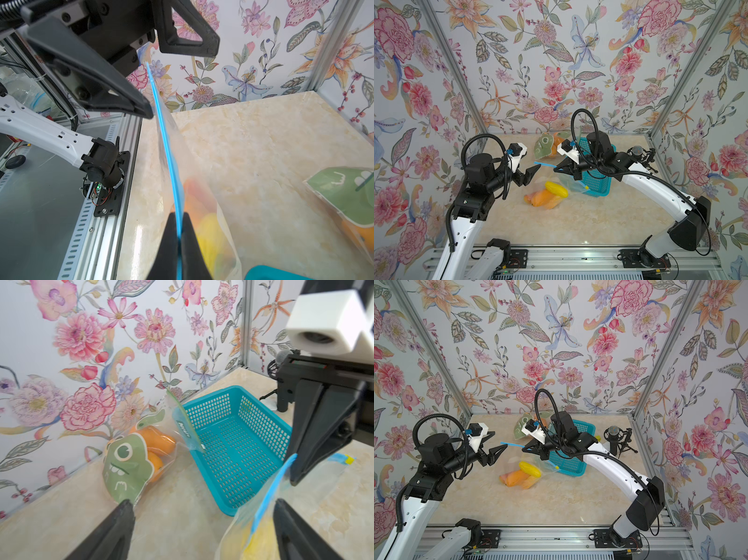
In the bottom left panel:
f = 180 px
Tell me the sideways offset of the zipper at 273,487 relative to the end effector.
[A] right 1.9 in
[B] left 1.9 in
A
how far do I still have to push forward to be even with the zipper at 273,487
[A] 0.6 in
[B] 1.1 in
B
